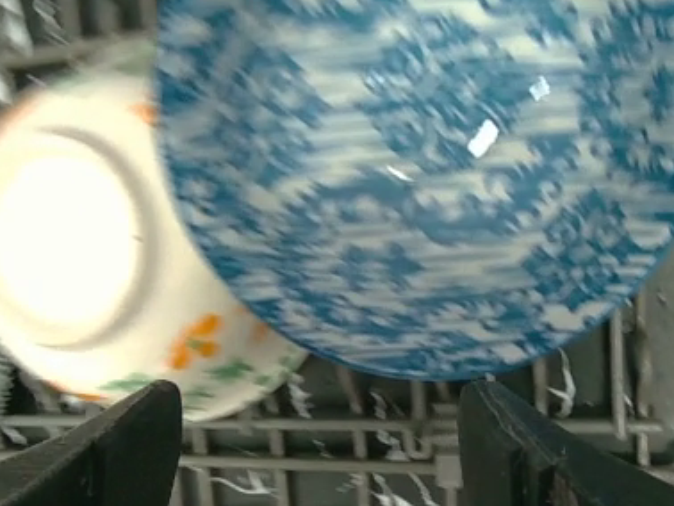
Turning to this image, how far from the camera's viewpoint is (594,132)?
0.166 metres

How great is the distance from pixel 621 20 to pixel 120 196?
12.0 centimetres

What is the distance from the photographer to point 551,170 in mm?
173

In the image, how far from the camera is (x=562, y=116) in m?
0.171

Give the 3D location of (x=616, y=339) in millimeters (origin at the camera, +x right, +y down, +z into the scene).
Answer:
(82, 25, 202)

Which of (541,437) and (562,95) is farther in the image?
(562,95)

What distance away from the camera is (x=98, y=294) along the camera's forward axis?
17.8 cm

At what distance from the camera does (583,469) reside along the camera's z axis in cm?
9.3

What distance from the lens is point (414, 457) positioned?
22.3 cm

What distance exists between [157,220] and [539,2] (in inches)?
4.05

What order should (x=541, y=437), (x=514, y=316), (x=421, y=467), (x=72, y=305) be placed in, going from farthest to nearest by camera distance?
(x=421, y=467), (x=72, y=305), (x=514, y=316), (x=541, y=437)

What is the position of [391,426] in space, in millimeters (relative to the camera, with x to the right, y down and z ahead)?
(18, 56, 223)

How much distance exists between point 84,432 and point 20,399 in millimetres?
162

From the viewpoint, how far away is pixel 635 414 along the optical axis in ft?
0.667

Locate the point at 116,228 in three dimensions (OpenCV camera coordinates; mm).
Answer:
(-53, -6, 173)

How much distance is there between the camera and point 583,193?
6.56 inches

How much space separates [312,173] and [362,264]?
26mm

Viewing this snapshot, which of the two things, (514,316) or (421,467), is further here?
(421,467)

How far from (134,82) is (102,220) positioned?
0.128ft

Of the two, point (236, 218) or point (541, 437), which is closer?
point (541, 437)

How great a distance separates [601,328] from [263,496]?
0.127 meters

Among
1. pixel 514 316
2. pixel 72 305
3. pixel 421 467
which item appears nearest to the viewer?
pixel 514 316

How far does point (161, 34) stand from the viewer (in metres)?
0.150
